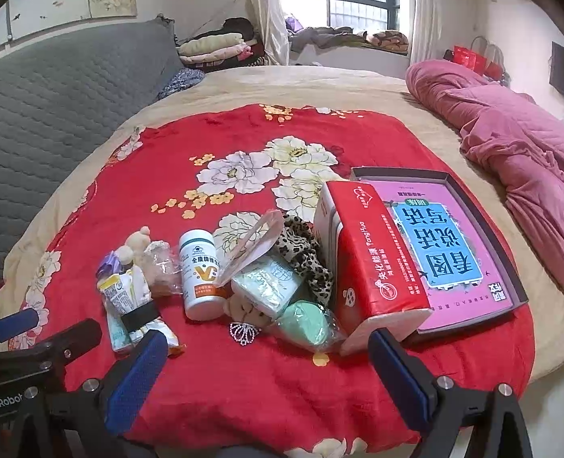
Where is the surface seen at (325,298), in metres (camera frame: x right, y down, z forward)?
(0.044, 0.067, 0.234)

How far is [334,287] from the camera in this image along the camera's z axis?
0.238 metres

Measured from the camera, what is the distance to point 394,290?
0.619ft

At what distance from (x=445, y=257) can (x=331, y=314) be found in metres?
0.218

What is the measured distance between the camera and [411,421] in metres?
0.060

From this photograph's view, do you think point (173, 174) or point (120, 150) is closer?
point (173, 174)

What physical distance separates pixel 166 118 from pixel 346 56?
251.5 cm

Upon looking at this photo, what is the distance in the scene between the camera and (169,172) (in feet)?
1.635

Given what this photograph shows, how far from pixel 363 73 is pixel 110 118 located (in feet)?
5.035

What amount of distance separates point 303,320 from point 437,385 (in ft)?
0.515

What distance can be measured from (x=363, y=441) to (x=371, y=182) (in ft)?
1.323

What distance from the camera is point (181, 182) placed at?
1.521 ft

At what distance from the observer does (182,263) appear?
27.8cm

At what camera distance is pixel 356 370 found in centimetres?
20.2

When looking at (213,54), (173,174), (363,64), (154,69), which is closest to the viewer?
(173,174)

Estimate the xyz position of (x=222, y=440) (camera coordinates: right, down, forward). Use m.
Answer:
(-0.055, 0.200, 0.167)

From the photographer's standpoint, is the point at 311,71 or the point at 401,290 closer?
the point at 401,290

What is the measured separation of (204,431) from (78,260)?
35.1 centimetres

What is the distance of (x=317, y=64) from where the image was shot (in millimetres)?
2092

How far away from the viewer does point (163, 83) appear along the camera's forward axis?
1.216 metres

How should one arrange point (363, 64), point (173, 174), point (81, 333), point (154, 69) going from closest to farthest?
point (81, 333) < point (173, 174) < point (154, 69) < point (363, 64)

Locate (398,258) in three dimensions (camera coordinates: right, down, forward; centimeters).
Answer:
(11.1, 2.5, 21.5)
